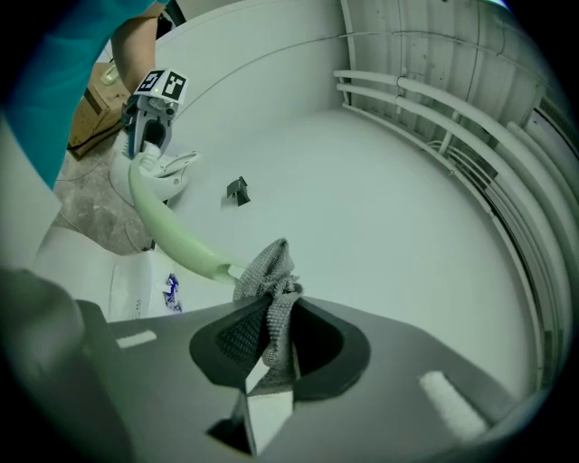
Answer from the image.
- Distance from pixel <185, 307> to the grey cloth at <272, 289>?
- 86.7 centimeters
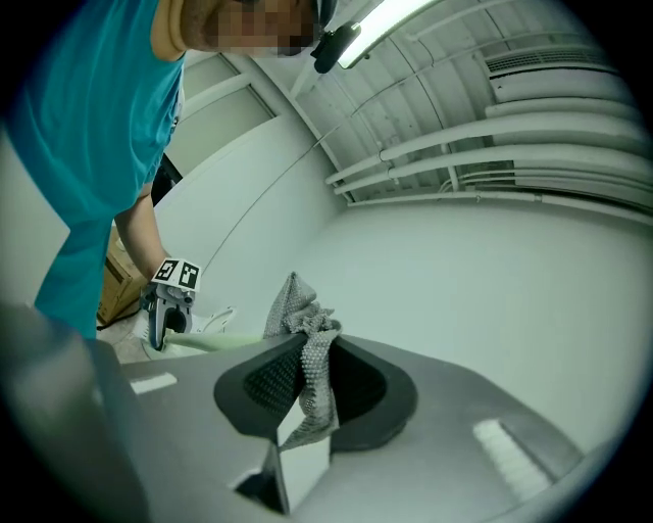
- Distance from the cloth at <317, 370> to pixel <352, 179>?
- 220.5 centimeters
